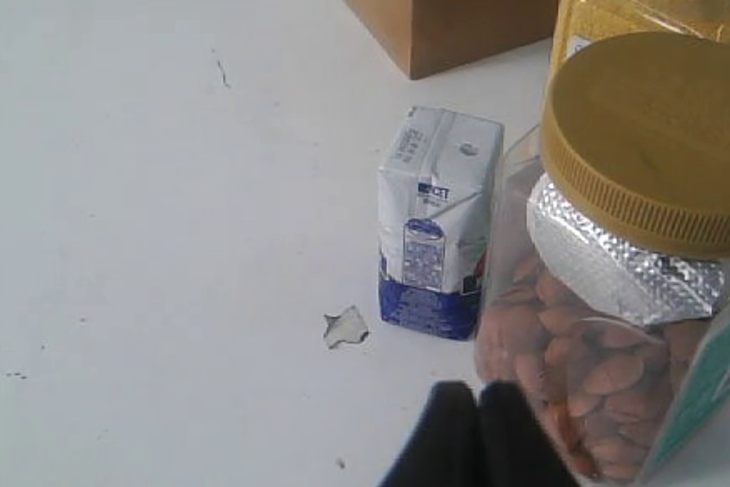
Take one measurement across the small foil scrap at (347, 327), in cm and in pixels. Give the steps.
Real size ≈ 2.0 cm
Edges: (324, 336), (364, 321)
Apparent size = sqrt((364 - 324)^2 + (336 - 321)^2) = 43 px
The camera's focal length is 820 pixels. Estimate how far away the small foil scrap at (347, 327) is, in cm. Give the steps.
Depth = focal length * real size / apparent size = 820 * 2.0 / 43 = 38.1 cm
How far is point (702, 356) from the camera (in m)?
0.272
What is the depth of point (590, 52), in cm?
28.4
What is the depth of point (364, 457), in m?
0.339
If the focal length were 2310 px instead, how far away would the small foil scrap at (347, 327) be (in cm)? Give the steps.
Depth = focal length * real size / apparent size = 2310 * 2.0 / 43 = 107.4 cm
